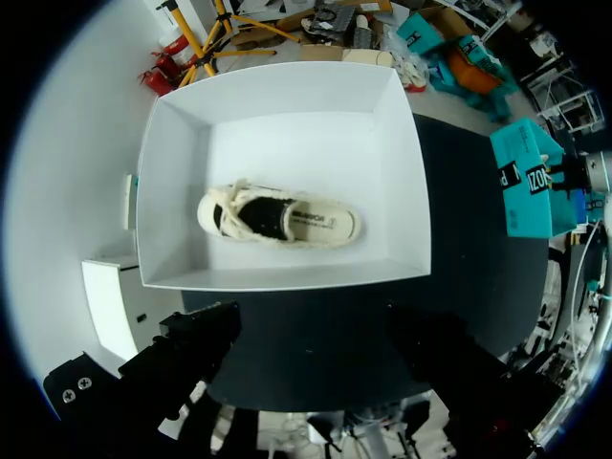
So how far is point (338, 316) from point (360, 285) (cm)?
6.9 cm.
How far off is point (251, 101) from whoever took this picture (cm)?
28.2 cm.
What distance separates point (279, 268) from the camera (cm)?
33.4 cm.
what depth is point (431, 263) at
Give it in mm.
351 mm.
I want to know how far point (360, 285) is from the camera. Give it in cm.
34.7 cm.
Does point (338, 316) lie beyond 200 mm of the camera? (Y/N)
Y.
